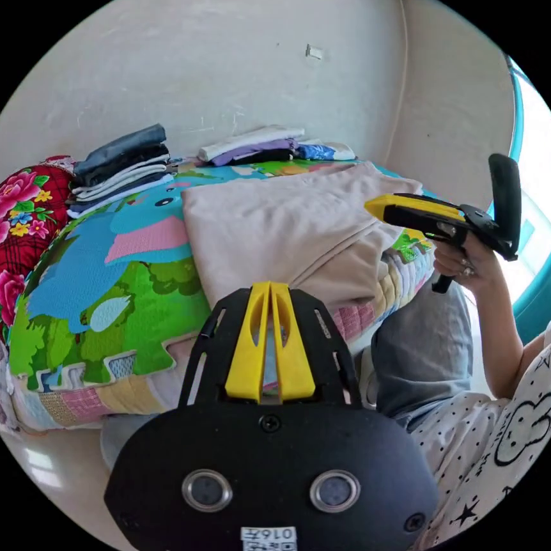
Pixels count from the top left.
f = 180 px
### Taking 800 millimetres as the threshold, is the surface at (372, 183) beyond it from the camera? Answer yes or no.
No

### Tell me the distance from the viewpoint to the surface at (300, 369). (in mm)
67 millimetres

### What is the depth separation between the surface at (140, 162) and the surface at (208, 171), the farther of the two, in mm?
170 millimetres

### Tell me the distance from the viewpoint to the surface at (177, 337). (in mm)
174 millimetres

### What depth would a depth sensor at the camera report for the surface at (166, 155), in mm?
495 millimetres

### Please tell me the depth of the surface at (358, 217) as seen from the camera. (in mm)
315 millimetres

